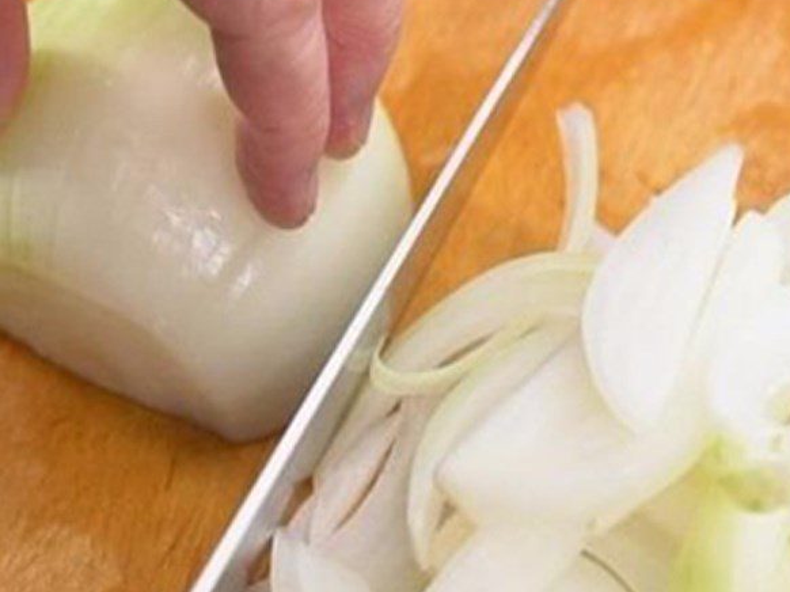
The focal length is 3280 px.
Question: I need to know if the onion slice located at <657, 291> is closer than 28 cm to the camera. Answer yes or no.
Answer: no

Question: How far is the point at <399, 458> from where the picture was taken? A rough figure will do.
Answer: Approximately 58 cm.

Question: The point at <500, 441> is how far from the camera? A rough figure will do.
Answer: The camera is 56 cm from the point at <500, 441>.

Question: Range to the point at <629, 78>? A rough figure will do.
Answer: It's roughly 64 cm from the lens.

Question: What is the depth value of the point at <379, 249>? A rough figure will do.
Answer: Approximately 59 cm.

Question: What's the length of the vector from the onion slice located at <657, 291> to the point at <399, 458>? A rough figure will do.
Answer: Approximately 5 cm.

